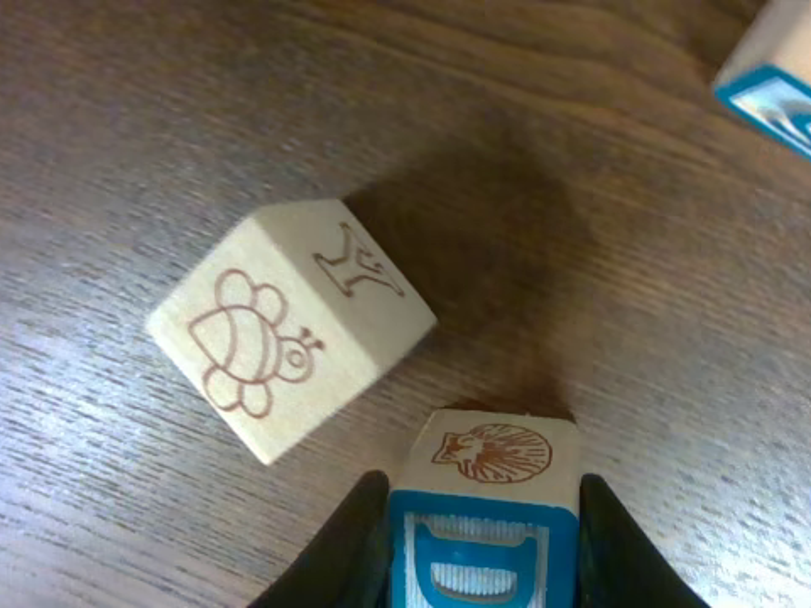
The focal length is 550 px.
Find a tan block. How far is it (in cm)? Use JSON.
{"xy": [294, 314], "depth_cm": 8.0}
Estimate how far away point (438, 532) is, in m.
0.081
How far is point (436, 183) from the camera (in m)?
0.104
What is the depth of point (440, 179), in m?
0.104
